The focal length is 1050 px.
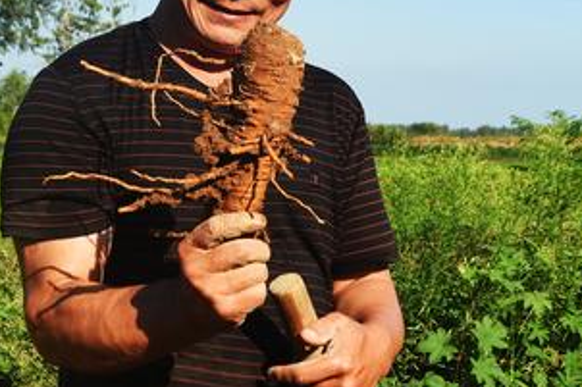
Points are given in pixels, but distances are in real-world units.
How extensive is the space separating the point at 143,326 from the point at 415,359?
2.99 meters

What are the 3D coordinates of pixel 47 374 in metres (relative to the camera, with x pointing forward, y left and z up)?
(3.68, 0.85, -0.63)

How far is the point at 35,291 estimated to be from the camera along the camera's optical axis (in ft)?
4.83

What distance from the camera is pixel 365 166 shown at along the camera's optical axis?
70.8 inches

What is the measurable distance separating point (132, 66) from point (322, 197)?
0.37m

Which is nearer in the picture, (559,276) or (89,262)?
(89,262)

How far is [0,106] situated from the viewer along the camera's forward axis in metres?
37.7

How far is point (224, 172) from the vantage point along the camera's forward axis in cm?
150

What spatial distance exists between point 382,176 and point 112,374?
624 cm

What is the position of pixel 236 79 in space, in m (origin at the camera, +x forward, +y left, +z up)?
(1.53, 0.08, 0.17)

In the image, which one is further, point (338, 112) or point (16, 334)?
point (16, 334)

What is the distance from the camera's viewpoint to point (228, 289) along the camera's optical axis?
4.28 ft

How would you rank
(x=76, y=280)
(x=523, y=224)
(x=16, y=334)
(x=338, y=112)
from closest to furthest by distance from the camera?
1. (x=76, y=280)
2. (x=338, y=112)
3. (x=16, y=334)
4. (x=523, y=224)

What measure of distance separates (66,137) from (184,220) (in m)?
0.21

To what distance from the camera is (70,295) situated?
1421 mm

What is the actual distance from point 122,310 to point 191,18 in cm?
51

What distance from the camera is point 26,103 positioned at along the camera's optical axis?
1529 millimetres

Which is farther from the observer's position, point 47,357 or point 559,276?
point 559,276

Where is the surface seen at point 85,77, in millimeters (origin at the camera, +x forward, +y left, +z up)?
(1554, 309, 174)

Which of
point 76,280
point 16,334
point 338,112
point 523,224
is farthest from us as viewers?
point 523,224

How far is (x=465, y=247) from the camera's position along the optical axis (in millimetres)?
5130

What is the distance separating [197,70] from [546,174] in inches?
166

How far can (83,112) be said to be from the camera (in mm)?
1526
